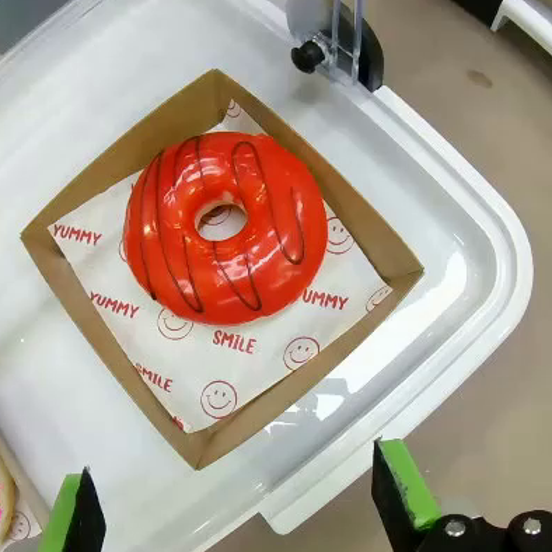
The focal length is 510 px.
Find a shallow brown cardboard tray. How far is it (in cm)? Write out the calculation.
Position in the image: (196, 108)
Edges: (113, 145), (319, 380)
Size in pixels = √((319 − 113)² + (380 − 145)²) = 313 px
Actual size ≈ 14.9 cm
Distance = focal length × actual size ÷ size in pixels = 510 × 14.9 ÷ 313 = 24.3 cm
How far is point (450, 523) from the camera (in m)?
0.091
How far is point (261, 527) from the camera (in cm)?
23.4
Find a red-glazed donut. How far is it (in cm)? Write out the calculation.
Position in the image: (234, 280)
Edges: (125, 229), (327, 229)
Size in pixels = 327 − 125 = 202 px
Actual size ≈ 9.0 cm
Distance = focal length × actual size ÷ size in pixels = 510 × 9.0 ÷ 202 = 22.7 cm
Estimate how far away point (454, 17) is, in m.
0.255
